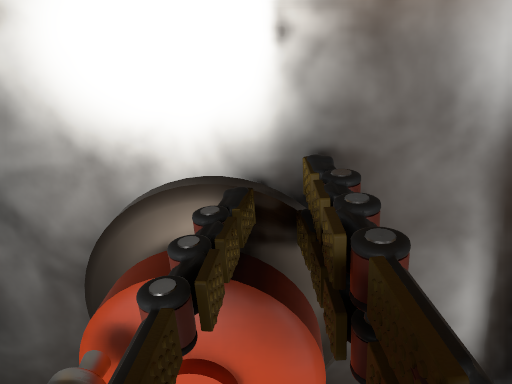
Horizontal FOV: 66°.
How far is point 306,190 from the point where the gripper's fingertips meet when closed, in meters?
0.020

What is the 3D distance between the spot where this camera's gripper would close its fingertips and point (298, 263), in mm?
40

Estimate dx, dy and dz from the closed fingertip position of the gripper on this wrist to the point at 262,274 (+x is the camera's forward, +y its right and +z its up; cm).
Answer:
(-0.2, -0.4, -2.3)

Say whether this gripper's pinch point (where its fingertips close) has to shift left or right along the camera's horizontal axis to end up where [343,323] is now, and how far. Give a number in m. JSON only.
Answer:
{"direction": "right", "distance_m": 0.019}

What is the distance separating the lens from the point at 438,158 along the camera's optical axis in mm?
193

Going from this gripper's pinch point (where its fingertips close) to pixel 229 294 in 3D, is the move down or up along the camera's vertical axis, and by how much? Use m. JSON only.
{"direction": "down", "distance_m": 0.028}

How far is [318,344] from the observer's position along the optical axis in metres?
0.166

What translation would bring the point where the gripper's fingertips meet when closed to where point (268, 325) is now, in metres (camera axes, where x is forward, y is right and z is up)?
(-0.012, -0.002, -0.041)

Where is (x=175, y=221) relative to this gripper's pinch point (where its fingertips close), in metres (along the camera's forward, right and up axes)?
(0.024, -0.046, -0.002)

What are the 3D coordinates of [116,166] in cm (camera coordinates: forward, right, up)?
(20.4, -7.2, 1.3)

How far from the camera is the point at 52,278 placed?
232 mm

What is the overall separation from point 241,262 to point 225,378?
0.047 m

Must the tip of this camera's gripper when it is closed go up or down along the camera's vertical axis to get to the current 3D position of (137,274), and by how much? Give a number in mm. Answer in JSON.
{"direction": "down", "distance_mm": 23}

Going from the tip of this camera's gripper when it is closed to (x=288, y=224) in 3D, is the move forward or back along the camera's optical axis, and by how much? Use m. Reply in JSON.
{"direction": "forward", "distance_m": 0.023}

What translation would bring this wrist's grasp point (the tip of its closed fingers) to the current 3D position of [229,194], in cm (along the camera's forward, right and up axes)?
(0.6, -1.9, 1.1)

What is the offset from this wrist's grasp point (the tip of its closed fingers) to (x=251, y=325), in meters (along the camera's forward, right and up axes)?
(-0.012, -0.009, -0.041)

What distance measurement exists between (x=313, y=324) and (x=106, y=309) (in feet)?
0.288

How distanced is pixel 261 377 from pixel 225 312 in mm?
35

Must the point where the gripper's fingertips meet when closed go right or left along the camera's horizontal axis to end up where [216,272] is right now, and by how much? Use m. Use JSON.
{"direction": "left", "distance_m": 0.019}

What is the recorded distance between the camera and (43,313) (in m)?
0.243
